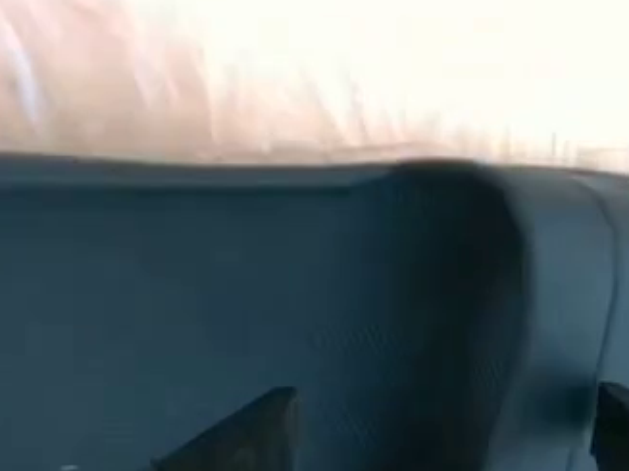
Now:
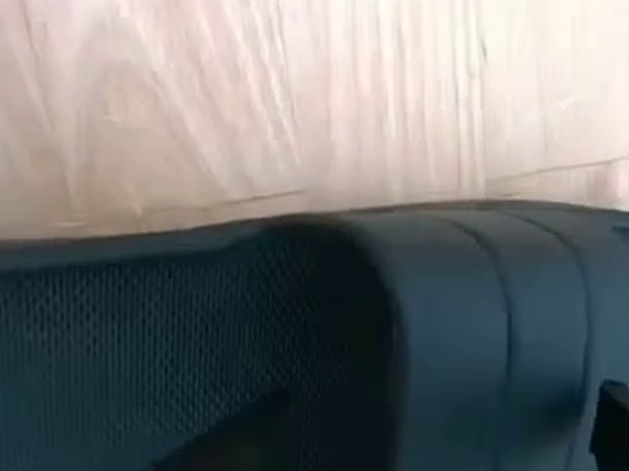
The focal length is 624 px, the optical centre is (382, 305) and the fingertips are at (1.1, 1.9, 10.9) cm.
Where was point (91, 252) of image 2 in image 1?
[238, 179]
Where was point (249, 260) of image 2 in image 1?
[375, 200]
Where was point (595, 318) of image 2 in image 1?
out of view
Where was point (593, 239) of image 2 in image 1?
out of view
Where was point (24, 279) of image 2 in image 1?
[180, 197]
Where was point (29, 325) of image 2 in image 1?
[180, 238]
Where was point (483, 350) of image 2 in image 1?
[589, 317]
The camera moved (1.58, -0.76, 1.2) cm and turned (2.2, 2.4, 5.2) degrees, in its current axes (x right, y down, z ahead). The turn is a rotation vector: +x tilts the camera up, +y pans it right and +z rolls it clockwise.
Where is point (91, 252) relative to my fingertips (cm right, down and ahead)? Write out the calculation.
Match in image 1: (238, 179)
Lens distortion: small
Corrected for the turn = (238, 179) rotated by (-2.2, -2.4, -5.2) degrees = (201, 217)
Disparity in x = 201 - 91 = 110 px
Pixels from centre = 201 - 382 = -181 px
Depth = (focal length * move right - pixels from centre * move ahead) / disparity = (624 * 1.58 - (-181) * 1.2) / 110 = (985.92 - (-217.2)) / 110 = 1203.12 / 110 = 10.9 cm
Right of the camera = (x - centre x) * depth / focal length = (91 - 382) * 10.9 / 624 = -5.1 cm
Down from the camera = (y - centre y) * depth / focal length = (252 - 305) * 10.9 / 624 = -0.9 cm
Offset = (right, down, depth) - fingertips = (-5.1, -0.9, 10.9) - (1.1, 1.9, 10.9) = (-6.2, -2.8, 0.0) cm
Is that point where the fingertips would close? no
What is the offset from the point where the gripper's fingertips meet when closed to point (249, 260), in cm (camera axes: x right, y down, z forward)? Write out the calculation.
Match in image 1: (375, 200)
Lens distortion: small
Corrected for the turn = (375, 200) rotated by (-2.2, -2.4, -5.2) degrees = (341, 227)
Disparity in x = 341 - 249 = 92 px
Pixels from centre = 341 - 382 = -41 px
Depth = (focal length * move right - pixels from centre * move ahead) / disparity = (624 * 1.58 - (-41) * 1.2) / 92 = (985.92 - (-49.2)) / 92 = 1035.12 / 92 = 11.3 cm
Right of the camera = (x - centre x) * depth / focal length = (249 - 382) * 11.3 / 624 = -2.4 cm
Down from the camera = (y - centre y) * depth / focal length = (260 - 305) * 11.3 / 624 = -0.8 cm
Offset = (right, down, depth) - fingertips = (-2.4, -0.8, 11.3) - (1.1, 1.9, 10.9) = (-3.5, -2.7, 0.4) cm
Is that point where the fingertips would close? no
